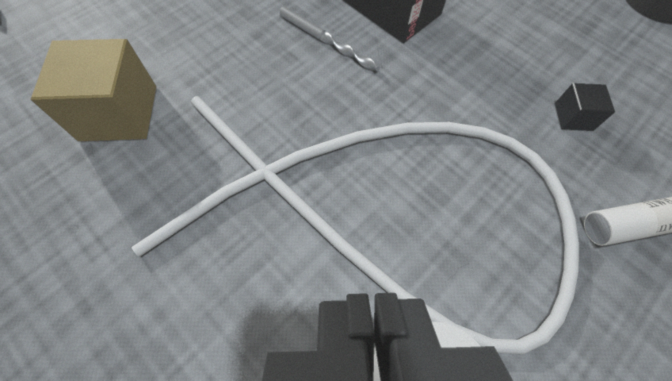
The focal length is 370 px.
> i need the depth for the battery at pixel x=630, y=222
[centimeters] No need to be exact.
About 18 cm
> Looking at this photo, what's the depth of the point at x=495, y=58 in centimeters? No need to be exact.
About 25 cm
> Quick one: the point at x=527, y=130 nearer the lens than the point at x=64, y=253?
No
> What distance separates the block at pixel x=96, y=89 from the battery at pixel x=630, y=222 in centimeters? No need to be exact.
About 28 cm
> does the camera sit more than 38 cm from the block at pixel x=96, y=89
No
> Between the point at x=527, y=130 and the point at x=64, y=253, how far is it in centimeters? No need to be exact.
About 27 cm
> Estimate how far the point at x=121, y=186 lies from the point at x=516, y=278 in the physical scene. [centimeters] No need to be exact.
About 22 cm
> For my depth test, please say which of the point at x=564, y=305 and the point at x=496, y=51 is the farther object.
The point at x=496, y=51
